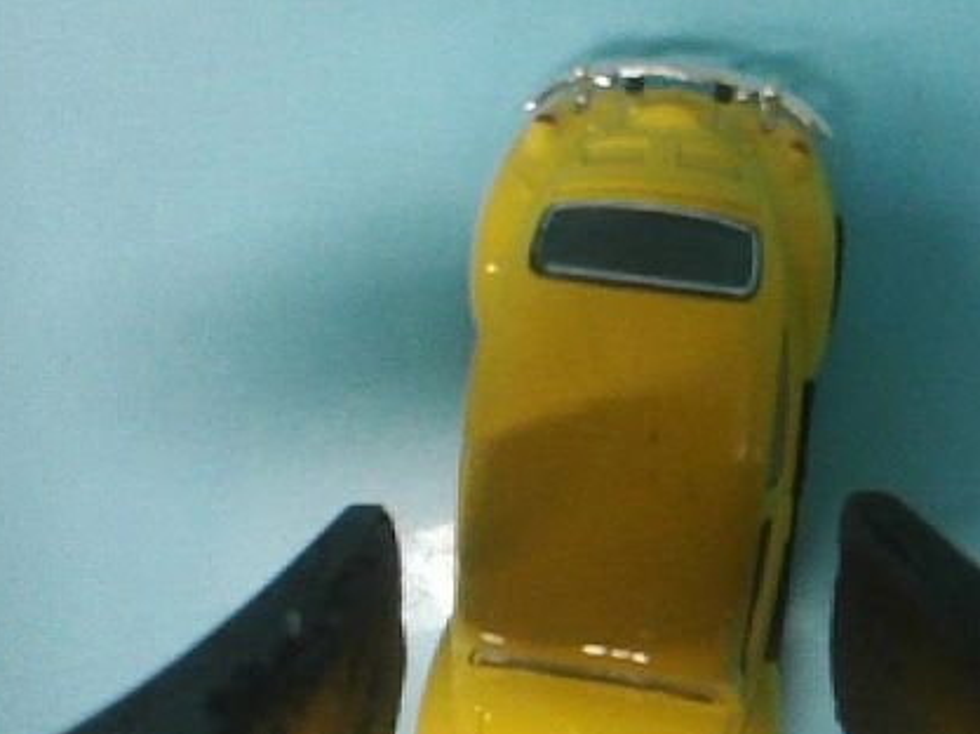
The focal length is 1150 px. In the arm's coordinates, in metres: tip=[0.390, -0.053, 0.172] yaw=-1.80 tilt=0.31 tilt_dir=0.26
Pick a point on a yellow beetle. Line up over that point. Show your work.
Yellow beetle: pixel (645, 589)
Going straight down, the gripper lands at: (617, 597)
Gap right in the picture: about 0.003 m
Gap up in the picture: about 0.002 m
Picture right, in the arm's axes = (cos(yaw), sin(yaw)) = (cos(-1.80), sin(-1.80)) = (-0.227, -0.974)
Picture up, in the arm's axes = (-sin(yaw), cos(yaw)) = (0.974, -0.227)
Move = gap right * picture right + gap up * picture up = 0.003 * (-0.227, -0.974) + 0.002 * (0.974, -0.227) = (0.001, -0.003) m
New position = tip + move = (0.390, -0.053) + (0.001, -0.003) = (0.391, -0.056) m
Distance to move = sqrt(0.001^2 + (-0.003)^2) = 0.003 m
Lined up to begin with (within 0.02 m)? 0.003 < 0.02, so yes
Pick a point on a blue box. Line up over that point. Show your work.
Blue box: pixel (137, 147)
Going straight down, the gripper lands at: (617, 597)
Gap right in the picture: about -0.077 m
Gap up in the picture: about 0.049 m
Picture right, in the arm's axes = (cos(yaw), sin(yaw)) = (cos(-1.80), sin(-1.80)) = (-0.227, -0.974)
Picture up, in the arm's axes = (-sin(yaw), cos(yaw)) = (0.974, -0.227)
Move = gap right * picture right + gap up * picture up = -0.077 * (-0.227, -0.974) + 0.049 * (0.974, -0.227) = (0.065, 0.064) m
New position = tip + move = (0.390, -0.053) + (0.065, 0.064) = (0.455, 0.011) m
Distance to move = sqrt(0.065^2 + 0.064^2) = 0.091 m
Lined up to begin with (within 0.02 m)? 0.091 >= 0.02, so no
